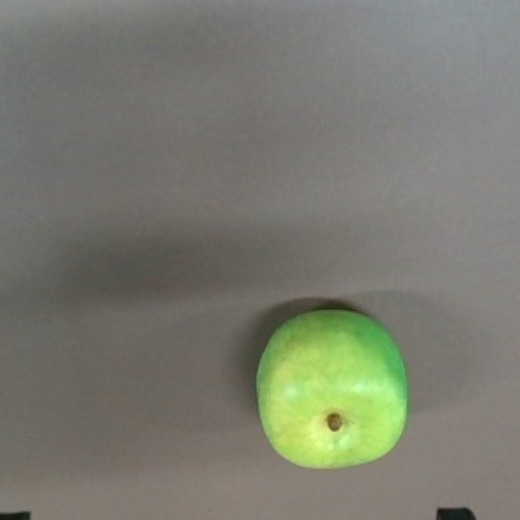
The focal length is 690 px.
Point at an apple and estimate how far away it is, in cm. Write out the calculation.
Position in the image: (333, 393)
Endpoints: (320, 309), (342, 465)
Size in pixels = sqrt((342 - 320)^2 + (465 - 309)^2) = 158 px
True size ≈ 8.0 cm
Distance = focal length * true size / size in pixels = 690 * 8.0 / 158 = 34.9 cm
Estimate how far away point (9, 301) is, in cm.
38.6
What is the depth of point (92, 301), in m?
0.385
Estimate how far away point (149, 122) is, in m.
0.343
